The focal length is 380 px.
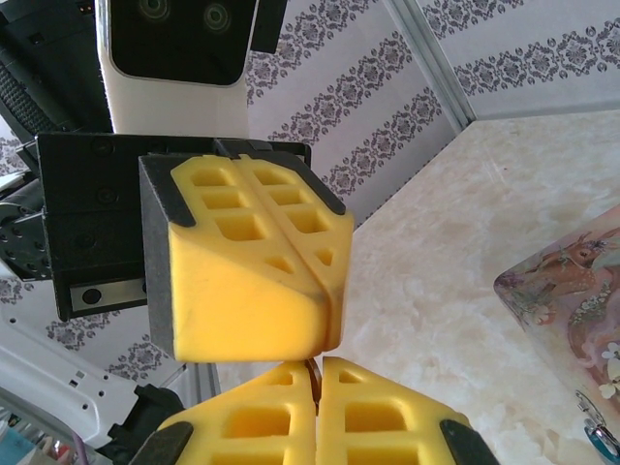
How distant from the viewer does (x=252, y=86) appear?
70.9 centimetres

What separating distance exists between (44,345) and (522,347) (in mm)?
482

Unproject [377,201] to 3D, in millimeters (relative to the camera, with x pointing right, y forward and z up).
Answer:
(147, 839, 76)

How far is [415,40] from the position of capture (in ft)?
2.545

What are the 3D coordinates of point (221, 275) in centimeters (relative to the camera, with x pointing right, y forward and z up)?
(-1.9, 8.2, -0.8)

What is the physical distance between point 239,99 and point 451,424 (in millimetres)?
125

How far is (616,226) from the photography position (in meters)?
0.285

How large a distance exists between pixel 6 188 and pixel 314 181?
23.4 centimetres

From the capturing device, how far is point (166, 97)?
131 millimetres

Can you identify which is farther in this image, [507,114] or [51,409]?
[507,114]

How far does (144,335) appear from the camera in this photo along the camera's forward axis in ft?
2.425

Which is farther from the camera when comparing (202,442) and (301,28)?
(301,28)

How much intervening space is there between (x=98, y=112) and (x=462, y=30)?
0.727m

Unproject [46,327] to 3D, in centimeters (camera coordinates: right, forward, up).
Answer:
(-46.9, 66.9, -16.2)

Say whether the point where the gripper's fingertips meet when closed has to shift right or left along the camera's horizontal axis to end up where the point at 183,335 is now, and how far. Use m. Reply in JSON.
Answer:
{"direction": "left", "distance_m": 0.030}

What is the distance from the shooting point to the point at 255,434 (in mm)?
72

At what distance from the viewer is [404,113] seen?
817 millimetres

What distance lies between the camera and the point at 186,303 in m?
0.086

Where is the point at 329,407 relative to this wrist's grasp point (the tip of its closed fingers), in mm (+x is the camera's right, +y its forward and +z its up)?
(3, -25, 5)

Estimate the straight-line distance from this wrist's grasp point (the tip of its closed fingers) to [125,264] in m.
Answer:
0.086

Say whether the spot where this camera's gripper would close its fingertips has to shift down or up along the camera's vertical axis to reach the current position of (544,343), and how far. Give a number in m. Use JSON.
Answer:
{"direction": "down", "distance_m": 0.037}

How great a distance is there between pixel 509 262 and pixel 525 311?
0.594 feet

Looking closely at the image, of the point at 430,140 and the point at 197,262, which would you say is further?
the point at 430,140

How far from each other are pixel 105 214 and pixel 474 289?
41.9 cm

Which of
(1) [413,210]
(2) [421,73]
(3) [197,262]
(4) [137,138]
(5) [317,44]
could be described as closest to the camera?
(3) [197,262]

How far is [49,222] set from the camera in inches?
4.65

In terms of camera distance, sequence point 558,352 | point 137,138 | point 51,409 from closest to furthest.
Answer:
point 137,138 < point 558,352 < point 51,409
